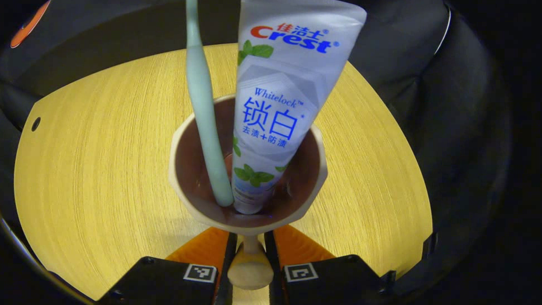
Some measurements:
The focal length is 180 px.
Would you say pixel (229, 21) or pixel (112, 149) is farther from the camera?
Pixel (229, 21) lies farther out.

distance pixel (229, 21) and pixel (328, 212)
Report lengths in inches.
Close to 19.2 inches.

How far is pixel (155, 143) from me, looking through this camera (inches)?
That's 9.9 inches.

which is nearer, pixel (378, 193) or pixel (149, 133)
Closer: pixel (149, 133)

